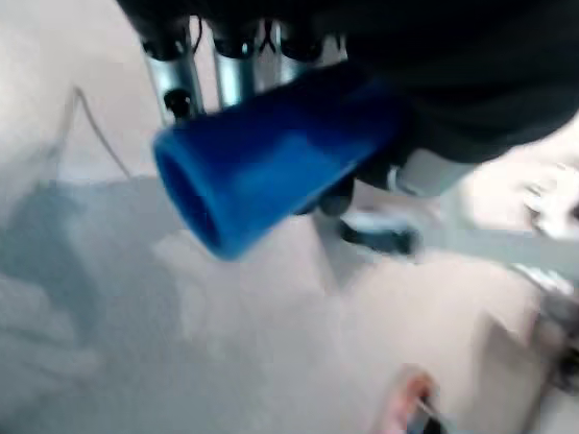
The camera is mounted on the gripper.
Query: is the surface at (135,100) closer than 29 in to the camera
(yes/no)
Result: Yes.
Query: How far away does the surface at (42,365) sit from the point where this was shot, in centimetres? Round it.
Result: That's 35 cm.
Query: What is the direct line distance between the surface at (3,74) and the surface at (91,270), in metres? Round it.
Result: They're about 0.22 m apart.
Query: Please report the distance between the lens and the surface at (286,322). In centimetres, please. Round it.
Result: It's roughly 54 cm from the lens.
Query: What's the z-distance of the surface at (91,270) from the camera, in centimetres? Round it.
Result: Around 37 cm.
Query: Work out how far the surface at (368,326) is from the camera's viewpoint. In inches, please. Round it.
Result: 26 in, roughly.
